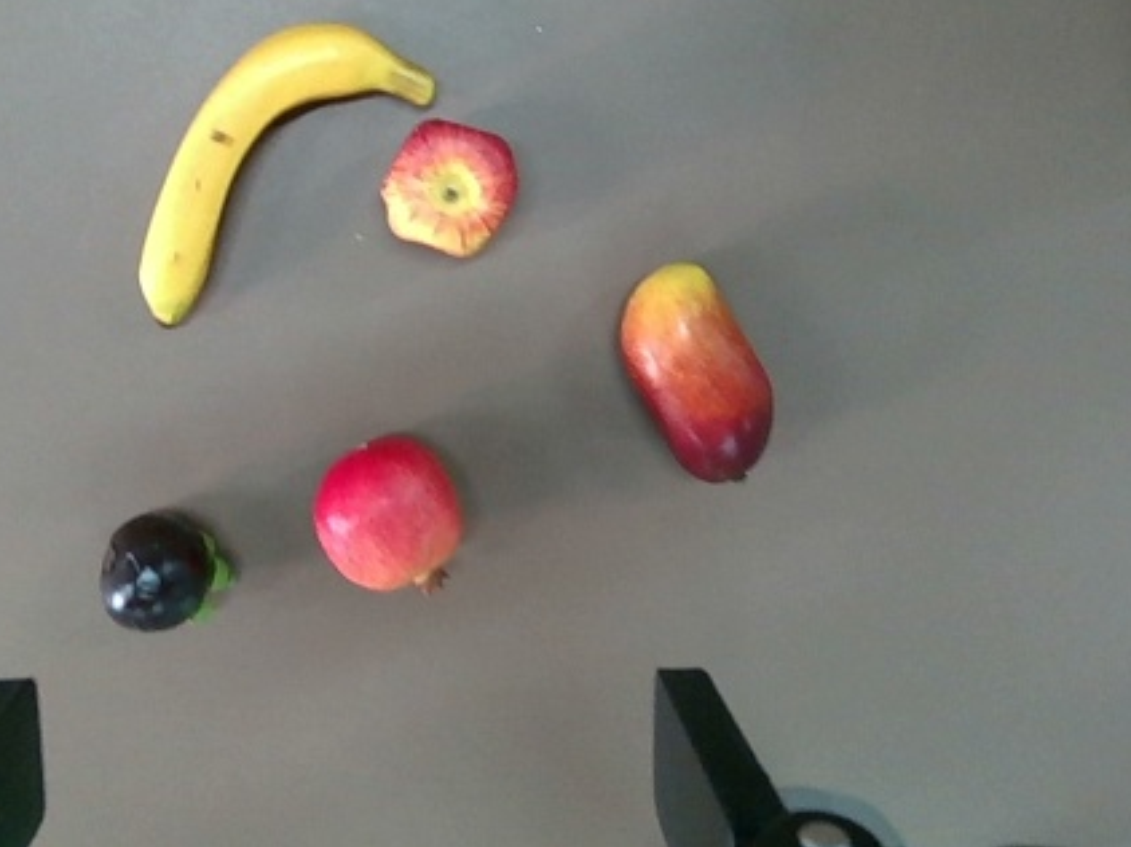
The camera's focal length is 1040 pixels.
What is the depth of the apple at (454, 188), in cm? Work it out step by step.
True span ≈ 6.2 cm
Opposite edges: (388, 169), (512, 206)
Span in pixels = √((512 − 388)² + (206 − 169)²) = 129 px
Depth = focal length × true span ÷ span in pixels = 1040 × 6.2 ÷ 129 = 50.0 cm
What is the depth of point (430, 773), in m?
0.626
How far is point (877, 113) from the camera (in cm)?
55.8
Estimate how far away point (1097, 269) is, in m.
0.579
